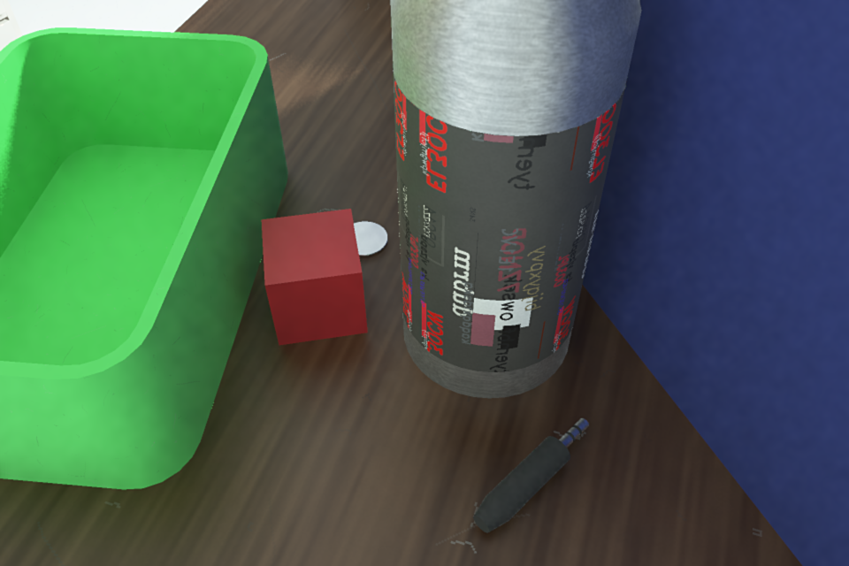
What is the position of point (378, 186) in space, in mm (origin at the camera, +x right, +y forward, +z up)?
(-20, 333, 42)

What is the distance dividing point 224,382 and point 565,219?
13.2 centimetres

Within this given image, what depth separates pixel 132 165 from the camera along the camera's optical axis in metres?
0.338

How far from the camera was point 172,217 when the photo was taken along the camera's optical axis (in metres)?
0.315

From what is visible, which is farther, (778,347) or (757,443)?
(757,443)

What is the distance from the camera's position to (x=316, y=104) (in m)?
0.374

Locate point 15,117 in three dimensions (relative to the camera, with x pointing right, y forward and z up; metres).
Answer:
(-0.162, 0.304, 0.066)

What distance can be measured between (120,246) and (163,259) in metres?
0.020

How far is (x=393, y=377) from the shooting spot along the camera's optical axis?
0.265 meters

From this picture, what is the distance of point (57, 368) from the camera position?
0.643 feet

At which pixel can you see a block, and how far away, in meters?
[313,276], 0.254 meters

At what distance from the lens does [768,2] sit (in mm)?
170

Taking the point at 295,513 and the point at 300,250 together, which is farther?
the point at 300,250

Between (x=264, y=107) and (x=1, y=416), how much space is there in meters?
0.144

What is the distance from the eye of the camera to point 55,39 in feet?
1.016

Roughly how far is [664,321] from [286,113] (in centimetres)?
21.1

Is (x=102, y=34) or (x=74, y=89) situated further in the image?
(x=74, y=89)

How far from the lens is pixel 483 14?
0.163 meters

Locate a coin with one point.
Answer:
(370, 239)
